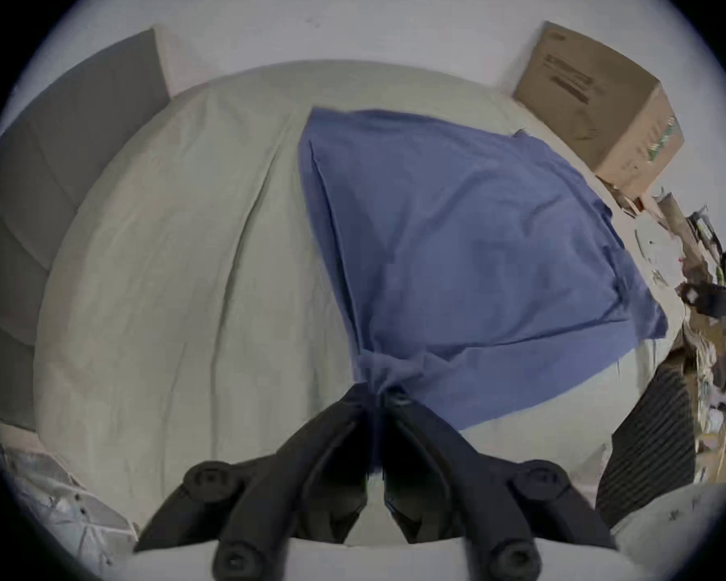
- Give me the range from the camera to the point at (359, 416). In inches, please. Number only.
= 3
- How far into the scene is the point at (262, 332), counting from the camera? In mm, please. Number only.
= 173
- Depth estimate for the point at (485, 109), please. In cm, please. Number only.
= 50
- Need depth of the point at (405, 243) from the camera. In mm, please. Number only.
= 204
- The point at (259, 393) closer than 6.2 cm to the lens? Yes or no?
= no
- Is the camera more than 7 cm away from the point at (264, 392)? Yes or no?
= yes
